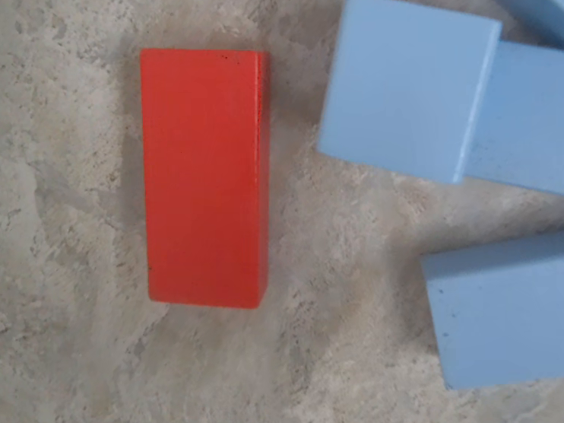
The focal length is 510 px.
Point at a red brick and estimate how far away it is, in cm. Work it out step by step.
Pixel: (204, 175)
Edges: (204, 50), (204, 305)
Size in the image = 305 - 50 = 255 px
Actual size ~ 5.8 cm
Distance from the camera = focal length * actual size / size in the image = 510 * 5.8 / 255 = 11.6 cm
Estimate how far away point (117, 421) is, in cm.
15.5
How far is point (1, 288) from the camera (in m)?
0.153
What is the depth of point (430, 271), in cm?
12.2
